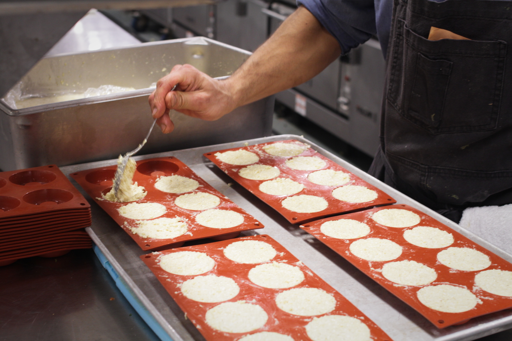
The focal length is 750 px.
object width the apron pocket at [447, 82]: 6 inches
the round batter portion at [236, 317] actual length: 3 inches
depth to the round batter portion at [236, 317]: 32 inches
